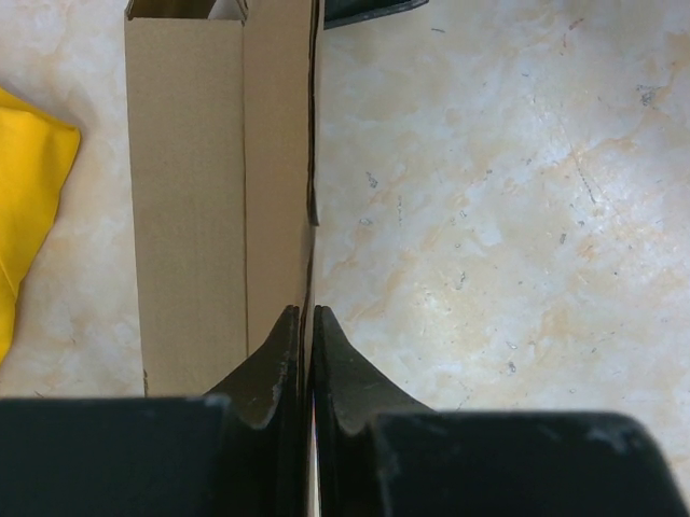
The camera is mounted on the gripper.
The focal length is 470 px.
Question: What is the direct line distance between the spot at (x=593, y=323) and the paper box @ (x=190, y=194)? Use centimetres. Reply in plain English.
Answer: The paper box @ (x=190, y=194) lies at a distance from the spot at (x=593, y=323) of about 24.3 cm.

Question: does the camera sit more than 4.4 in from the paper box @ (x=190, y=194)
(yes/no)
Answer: Yes.

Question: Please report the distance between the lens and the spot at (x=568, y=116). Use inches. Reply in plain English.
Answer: The spot at (x=568, y=116) has a depth from the camera of 10.6 in.

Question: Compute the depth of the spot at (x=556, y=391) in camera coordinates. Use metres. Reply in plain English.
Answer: Along the camera's viewing axis, the spot at (x=556, y=391) is 0.298 m out.

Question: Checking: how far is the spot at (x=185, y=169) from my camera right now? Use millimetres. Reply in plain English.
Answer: Seen from the camera, the spot at (x=185, y=169) lies at a depth of 195 mm.

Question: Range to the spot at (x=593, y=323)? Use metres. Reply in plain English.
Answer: The distance between the lens and the spot at (x=593, y=323) is 0.289 m.

